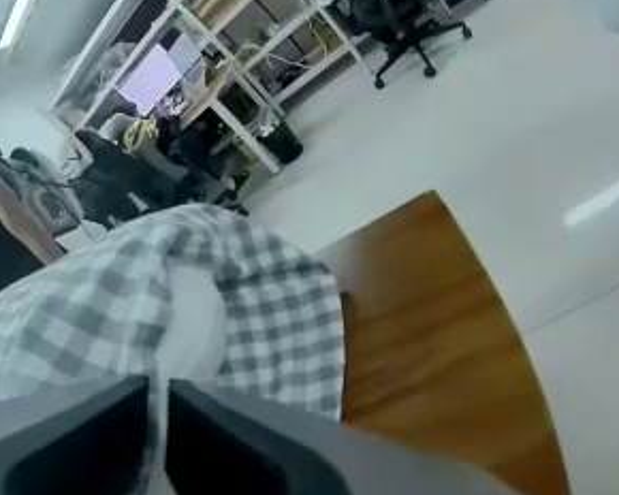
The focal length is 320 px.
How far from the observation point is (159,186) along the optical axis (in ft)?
5.75

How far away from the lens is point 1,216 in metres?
0.66

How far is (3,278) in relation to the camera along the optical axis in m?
0.72

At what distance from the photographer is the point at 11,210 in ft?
2.22

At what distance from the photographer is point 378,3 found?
62.37 inches

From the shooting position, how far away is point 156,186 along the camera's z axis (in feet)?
5.73
